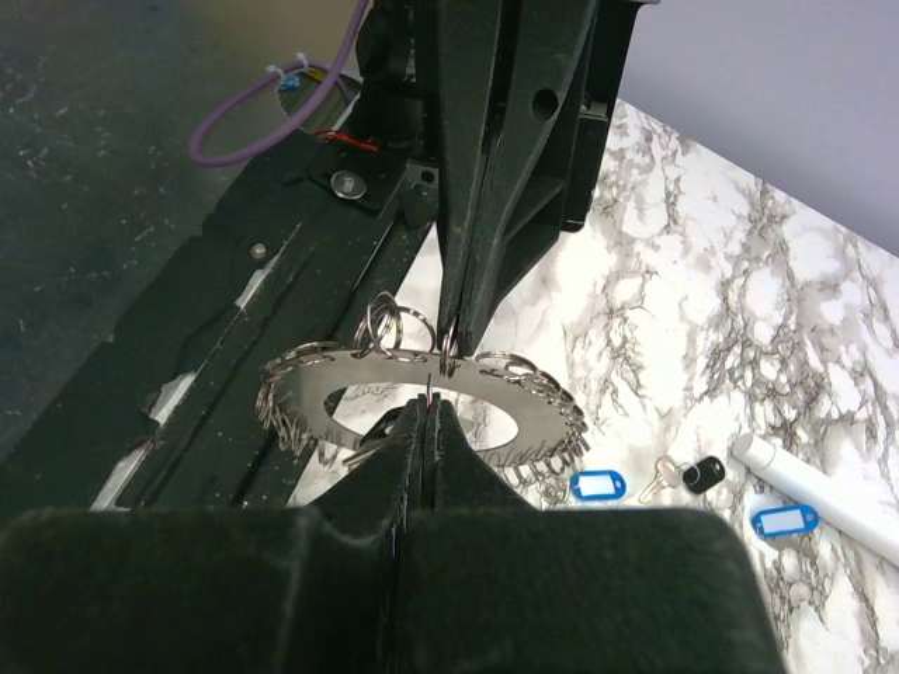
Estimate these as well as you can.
1. Of the gripper's right or left sides in the wrist camera view, which one has the black-framed plastic key tag at (x=704, y=473)?
Right
2. If the arm reached for the image centre instead of the black-framed plastic key tag at (x=704, y=473), which way would it need to shift to reach the black-framed plastic key tag at (x=704, y=473), right or left?
Right
